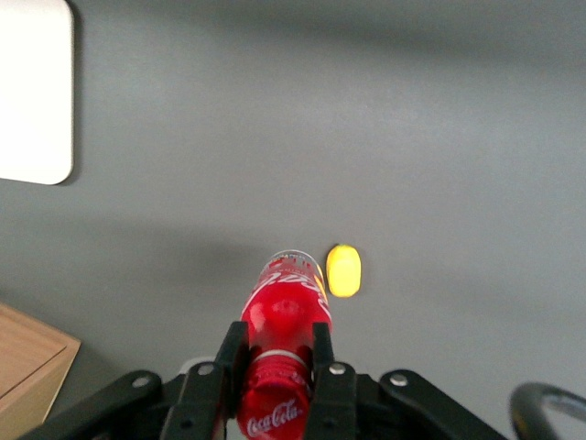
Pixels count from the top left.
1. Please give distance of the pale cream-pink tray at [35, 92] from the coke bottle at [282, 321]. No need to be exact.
56 centimeters
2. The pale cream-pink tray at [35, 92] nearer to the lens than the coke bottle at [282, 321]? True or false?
false
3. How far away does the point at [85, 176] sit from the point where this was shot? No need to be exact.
53 centimeters
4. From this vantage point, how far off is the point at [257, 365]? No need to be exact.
13 centimeters
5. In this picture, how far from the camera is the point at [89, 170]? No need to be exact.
53 centimeters
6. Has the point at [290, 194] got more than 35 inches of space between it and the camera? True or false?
false
